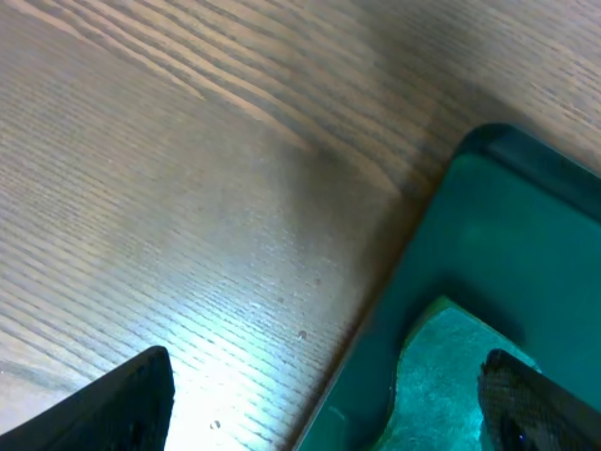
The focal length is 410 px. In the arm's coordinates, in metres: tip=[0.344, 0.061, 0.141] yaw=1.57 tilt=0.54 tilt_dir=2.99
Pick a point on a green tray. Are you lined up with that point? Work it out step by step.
Green tray: at (576, 269)
Going straight down, the gripper lands at: (302, 301)
Offset right in the picture ~ 0.174 m
Offset up in the picture ~ 0.021 m
Picture right, in the arm's axes = (cos(yaw), sin(yaw)) = (cos(1.57), sin(1.57)) = (0.001, 1.000)
Picture up, in the arm's axes = (-sin(yaw), cos(yaw)) = (-1.000, 0.001)
Move = offset right * picture right + offset up * picture up = 0.174 * (0.001, 1.000) + 0.021 * (-1.000, 0.001) = (-0.021, 0.174) m
New position = tip + move = (0.344, 0.061) + (-0.021, 0.174) = (0.323, 0.235) m
Length of the move = sqrt((-0.021)**2 + 0.174**2) = 0.175 m
Lined up (within 0.02 m)? 0.175 >= 0.02, so no
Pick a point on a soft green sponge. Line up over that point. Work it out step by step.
Soft green sponge: at (437, 415)
Going straight down, the gripper lands at: (302, 301)
Offset right in the picture ~ 0.075 m
Offset up in the picture ~ -0.059 m
Picture right, in the arm's axes = (cos(yaw), sin(yaw)) = (cos(1.57), sin(1.57)) = (0.001, 1.000)
Picture up, in the arm's axes = (-sin(yaw), cos(yaw)) = (-1.000, 0.001)
Move = offset right * picture right + offset up * picture up = 0.075 * (0.001, 1.000) + (-0.059) * (-1.000, 0.001) = (0.059, 0.075) m
New position = tip + move = (0.344, 0.061) + (0.059, 0.075) = (0.403, 0.136) m
Length of the move = sqrt(0.059**2 + 0.075**2) = 0.095 m
Lined up before moving (within 0.02 m)? 0.095 >= 0.02, so no
